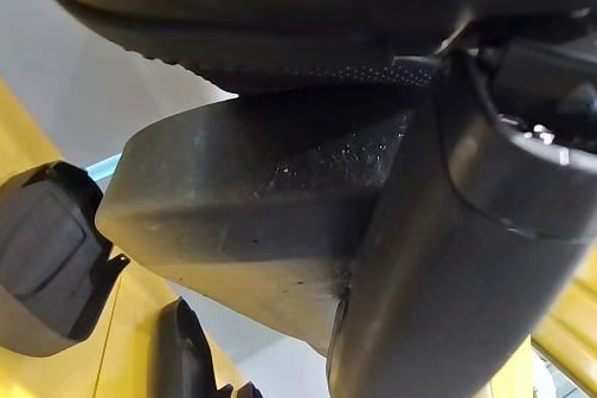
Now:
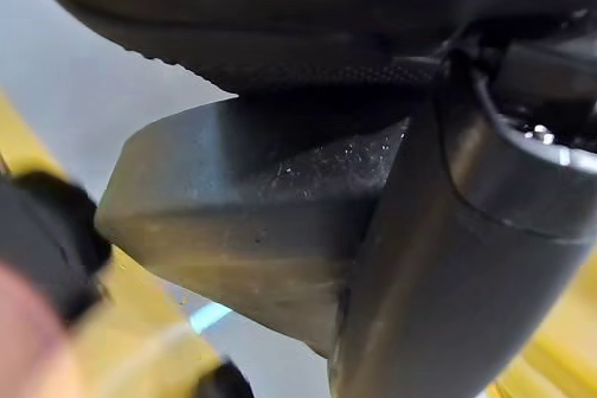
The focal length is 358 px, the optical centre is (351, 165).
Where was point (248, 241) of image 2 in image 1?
moved
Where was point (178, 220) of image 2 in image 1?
moved
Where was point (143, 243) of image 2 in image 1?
on the gripper
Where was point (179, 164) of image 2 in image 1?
moved
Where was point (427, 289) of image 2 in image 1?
on the gripper
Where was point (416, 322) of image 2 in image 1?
on the gripper
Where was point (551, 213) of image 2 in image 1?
on the gripper
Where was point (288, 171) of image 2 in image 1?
moved
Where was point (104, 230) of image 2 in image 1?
on the gripper
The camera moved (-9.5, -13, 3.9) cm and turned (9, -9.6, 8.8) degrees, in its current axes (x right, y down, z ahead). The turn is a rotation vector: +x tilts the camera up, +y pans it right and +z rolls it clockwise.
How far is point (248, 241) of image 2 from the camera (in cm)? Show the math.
In image 1: it moved, so can't triangulate
Estimated depth ≈ 8.9 cm
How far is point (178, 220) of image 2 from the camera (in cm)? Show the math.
In image 1: it moved, so can't triangulate
Estimated depth ≈ 9.1 cm
